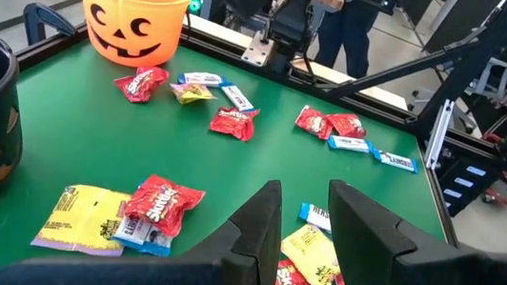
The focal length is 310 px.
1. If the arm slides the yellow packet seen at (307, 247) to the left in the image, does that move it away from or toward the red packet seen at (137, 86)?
toward
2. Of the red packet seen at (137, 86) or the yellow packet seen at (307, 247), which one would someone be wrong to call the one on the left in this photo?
the yellow packet
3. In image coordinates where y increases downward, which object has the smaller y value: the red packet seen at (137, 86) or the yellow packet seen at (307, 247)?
the red packet
